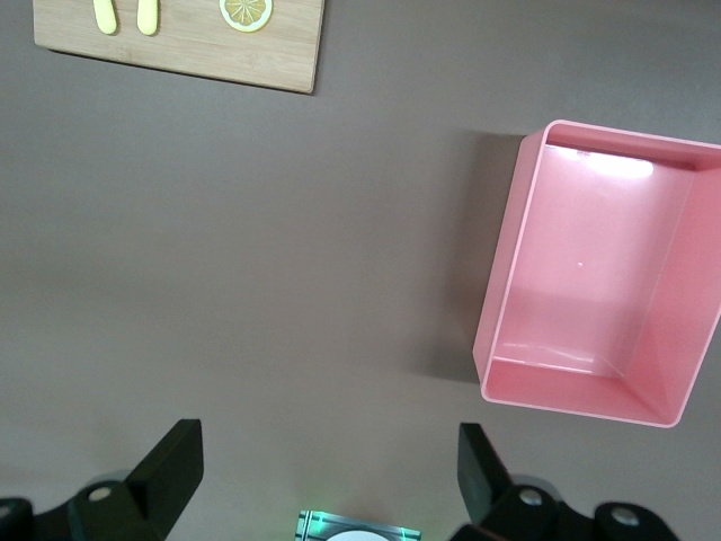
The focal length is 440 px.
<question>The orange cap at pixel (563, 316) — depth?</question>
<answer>not in view</answer>
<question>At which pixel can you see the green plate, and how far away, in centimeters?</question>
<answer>not in the image</answer>
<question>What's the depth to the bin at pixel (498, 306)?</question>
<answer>about 50.1 cm</answer>
